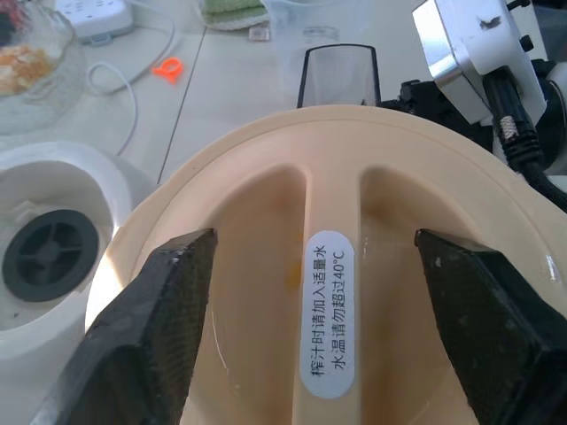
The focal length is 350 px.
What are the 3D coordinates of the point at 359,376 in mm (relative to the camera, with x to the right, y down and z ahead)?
(18, 37, 79)

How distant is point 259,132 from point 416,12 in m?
0.08

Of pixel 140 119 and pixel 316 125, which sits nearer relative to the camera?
pixel 316 125

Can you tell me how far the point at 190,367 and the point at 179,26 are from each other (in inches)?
18.31

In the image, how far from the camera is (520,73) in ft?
0.43

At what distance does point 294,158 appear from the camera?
115mm

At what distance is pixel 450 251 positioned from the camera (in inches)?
3.51

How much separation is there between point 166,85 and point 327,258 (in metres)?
0.37

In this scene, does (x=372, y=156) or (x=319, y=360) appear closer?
(x=319, y=360)

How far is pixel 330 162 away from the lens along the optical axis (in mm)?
113

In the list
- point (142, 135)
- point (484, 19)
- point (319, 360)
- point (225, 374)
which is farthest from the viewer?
point (142, 135)

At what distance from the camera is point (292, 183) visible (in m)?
0.12

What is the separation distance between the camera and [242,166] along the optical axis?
0.389ft

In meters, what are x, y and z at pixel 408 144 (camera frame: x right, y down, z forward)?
(0.042, -0.023, 0.116)

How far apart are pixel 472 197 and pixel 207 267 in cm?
8.3

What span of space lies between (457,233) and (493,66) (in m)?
0.07

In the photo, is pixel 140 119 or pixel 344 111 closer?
pixel 344 111

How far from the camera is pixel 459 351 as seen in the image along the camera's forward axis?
79mm

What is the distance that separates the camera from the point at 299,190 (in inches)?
4.58

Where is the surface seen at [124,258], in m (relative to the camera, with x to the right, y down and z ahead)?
(-0.049, 0.014, 0.108)

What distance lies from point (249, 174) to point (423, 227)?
0.06 meters

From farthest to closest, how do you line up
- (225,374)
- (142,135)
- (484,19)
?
(142,135), (484,19), (225,374)

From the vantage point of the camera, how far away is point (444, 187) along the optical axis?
0.11 metres
